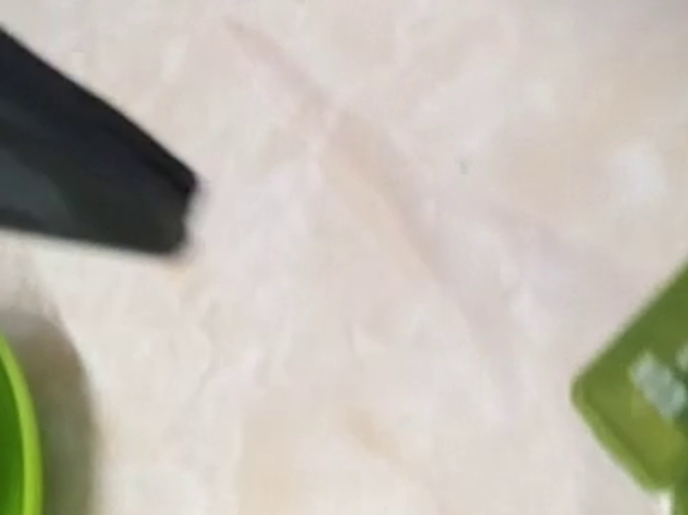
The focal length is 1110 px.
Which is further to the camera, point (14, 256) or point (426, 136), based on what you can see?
point (14, 256)

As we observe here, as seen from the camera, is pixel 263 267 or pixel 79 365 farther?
pixel 79 365

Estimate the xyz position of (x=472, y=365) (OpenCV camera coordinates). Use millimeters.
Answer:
(28, 24, 244)

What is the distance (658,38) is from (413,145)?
67 millimetres

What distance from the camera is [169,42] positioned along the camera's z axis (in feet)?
1.172

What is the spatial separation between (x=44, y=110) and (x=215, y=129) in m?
0.209

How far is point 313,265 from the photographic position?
0.933 ft

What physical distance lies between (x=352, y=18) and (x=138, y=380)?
0.388 feet

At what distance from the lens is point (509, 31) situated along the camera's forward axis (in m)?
0.267

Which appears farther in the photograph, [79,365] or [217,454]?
[79,365]

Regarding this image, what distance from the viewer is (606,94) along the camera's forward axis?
24.4cm

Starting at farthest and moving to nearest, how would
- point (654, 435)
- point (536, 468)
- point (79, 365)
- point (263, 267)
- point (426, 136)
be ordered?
point (79, 365) → point (263, 267) → point (426, 136) → point (536, 468) → point (654, 435)

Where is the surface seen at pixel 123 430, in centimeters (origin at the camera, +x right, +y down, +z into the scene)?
(-6.2, 4.9, 31.0)

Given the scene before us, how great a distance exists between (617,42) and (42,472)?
0.679 ft

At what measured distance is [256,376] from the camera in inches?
11.18

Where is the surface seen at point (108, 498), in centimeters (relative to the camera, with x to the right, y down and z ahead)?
(-6.6, 6.7, 30.6)

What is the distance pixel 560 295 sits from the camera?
235 mm

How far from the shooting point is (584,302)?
23.1cm

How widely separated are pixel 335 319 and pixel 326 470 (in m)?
0.037

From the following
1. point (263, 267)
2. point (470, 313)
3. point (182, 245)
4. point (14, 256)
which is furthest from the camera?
point (14, 256)

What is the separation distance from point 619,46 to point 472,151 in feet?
0.140

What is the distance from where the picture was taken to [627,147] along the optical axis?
0.774ft

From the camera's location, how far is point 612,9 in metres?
0.250
